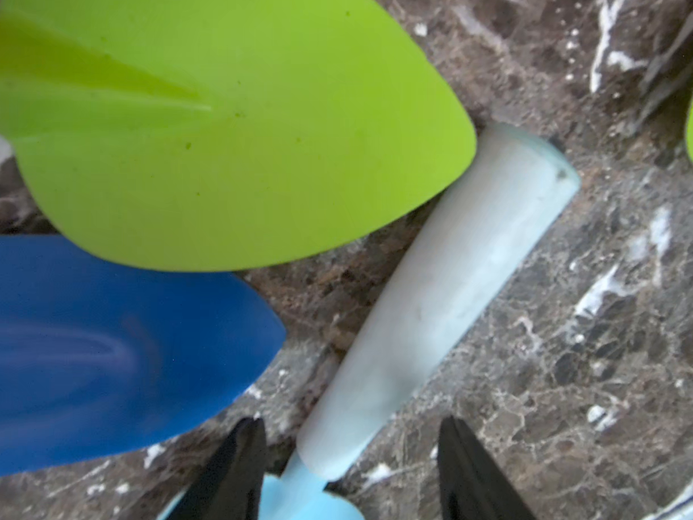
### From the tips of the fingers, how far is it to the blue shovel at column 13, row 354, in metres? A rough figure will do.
Looks like 0.08 m.

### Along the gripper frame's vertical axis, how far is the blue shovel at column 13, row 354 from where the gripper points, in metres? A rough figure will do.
Move 0.02 m up.

